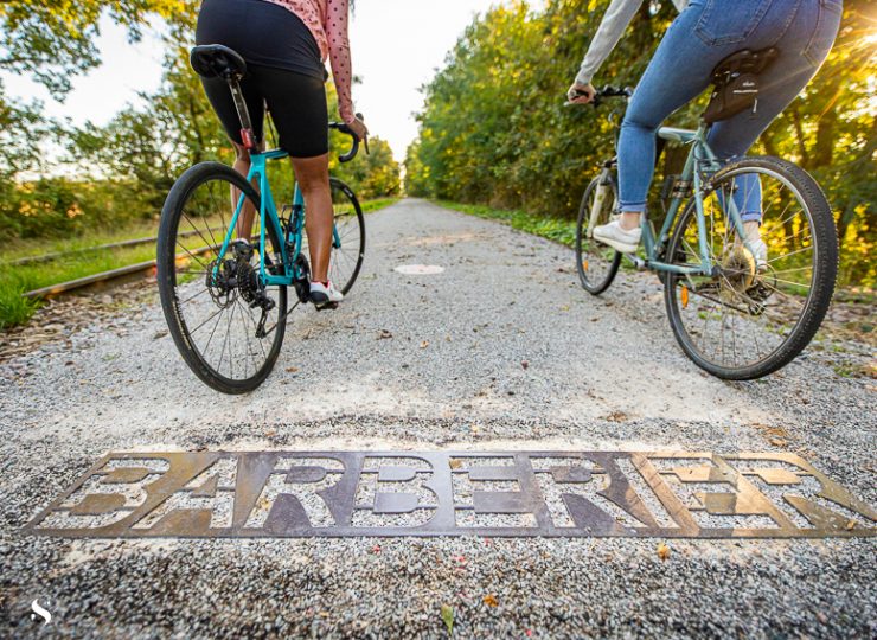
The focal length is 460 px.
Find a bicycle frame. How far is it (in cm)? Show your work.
Location: (696, 180)
Opposite edges: (680, 274), (702, 122)
Size in the image = √((702 − 680)² + (274 − 122)²) = 154 px
Physical size ≈ 54.3 cm
Distance from the camera = focal length × physical size ÷ size in the image = 460 × 54.3 ÷ 154 = 162.2 cm
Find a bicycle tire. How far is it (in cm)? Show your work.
Location: (173, 290)
Opposite edges: (190, 170), (230, 392)
Size in the image = √((230 − 190)² + (392 − 170)²) = 226 px
Physical size ≈ 60.1 cm
Distance from the camera = focal length × physical size ÷ size in the image = 460 × 60.1 ÷ 226 = 122.3 cm
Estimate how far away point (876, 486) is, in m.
1.037
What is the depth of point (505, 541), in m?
0.920
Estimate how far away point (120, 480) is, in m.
1.058
